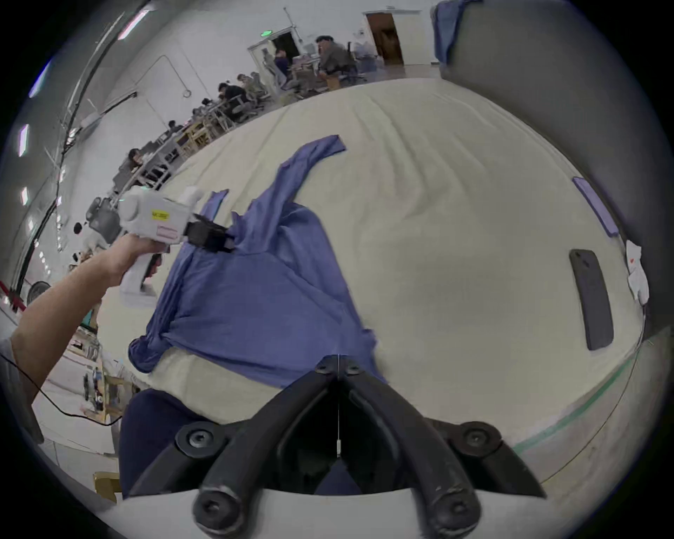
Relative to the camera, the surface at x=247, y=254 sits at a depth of 32.4 centimetres.
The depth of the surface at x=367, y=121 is 47.3 centimetres.
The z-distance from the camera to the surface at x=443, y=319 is 19.8 centimetres.
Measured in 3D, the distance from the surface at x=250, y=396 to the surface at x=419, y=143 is 55.2 centimetres.
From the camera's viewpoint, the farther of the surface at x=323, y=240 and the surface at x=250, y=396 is the surface at x=323, y=240.
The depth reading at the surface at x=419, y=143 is 35.8 centimetres.
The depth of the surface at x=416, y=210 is 27.4 centimetres.
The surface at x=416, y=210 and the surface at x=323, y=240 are 14.6 centimetres apart.
